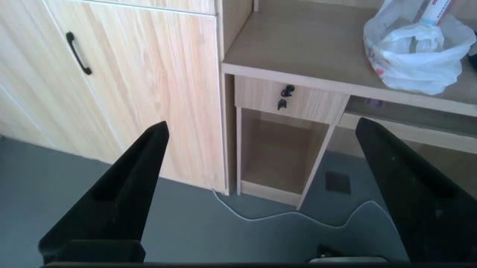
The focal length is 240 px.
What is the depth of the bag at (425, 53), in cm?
49.3
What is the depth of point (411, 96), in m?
0.500
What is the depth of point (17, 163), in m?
1.058
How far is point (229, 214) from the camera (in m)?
0.969
